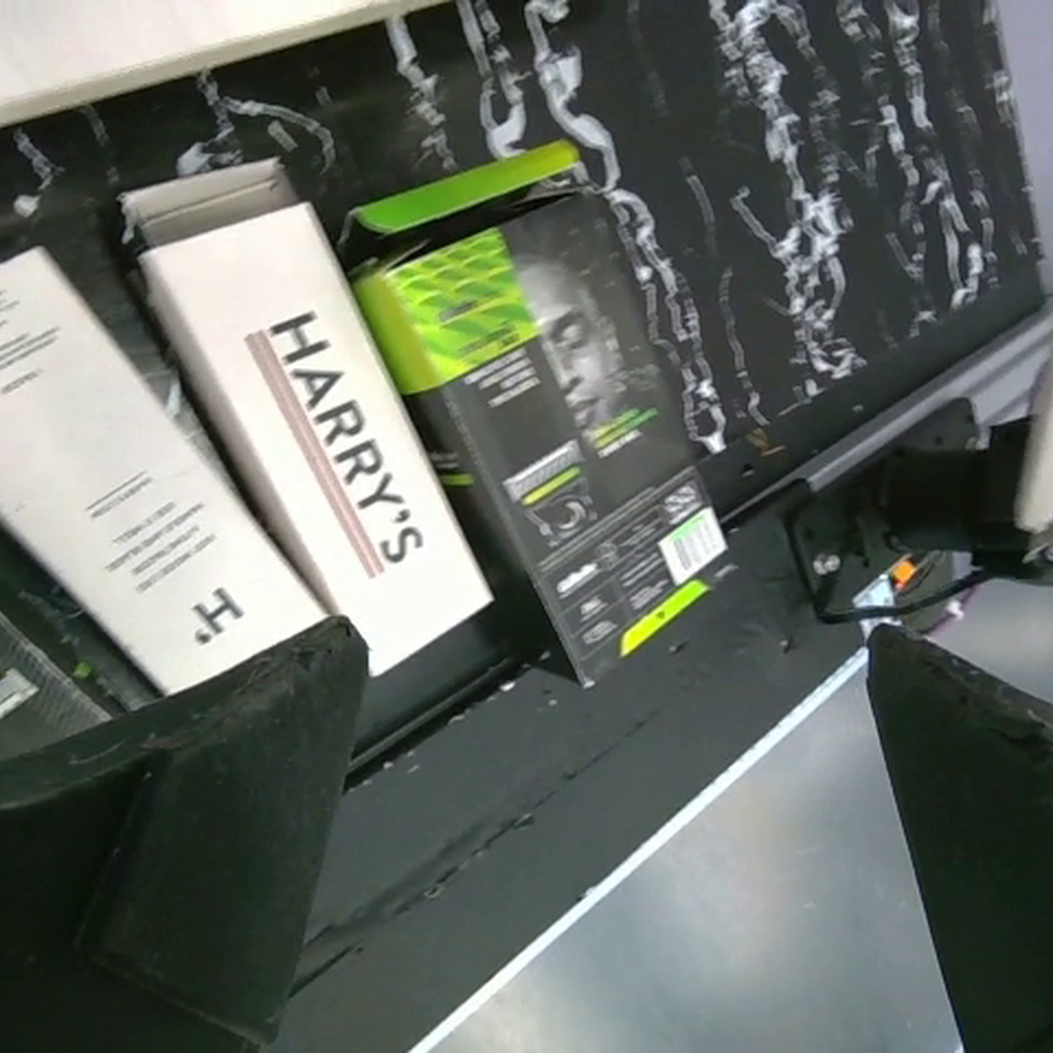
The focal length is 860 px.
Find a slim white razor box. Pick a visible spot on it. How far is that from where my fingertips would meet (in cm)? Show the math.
Where the fingertips would meet: at (621, 645), depth: about 14.9 cm
Slim white razor box: at (42, 415), depth: about 25.3 cm
Ahead = object depth - fingertip depth = 25.3 - 14.9 = 10.4 cm
Right of the fingertips: about -17.5 cm
Down from the fingertips: about -5.5 cm
Total distance = sqrt(ahead^2 + right^2 + down^2) = sqrt(10.4^2 + (-17.5)^2 + (-5.5)^2) = 21.1 cm
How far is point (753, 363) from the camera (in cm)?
47.9
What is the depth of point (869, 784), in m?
0.555
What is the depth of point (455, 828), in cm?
37.7
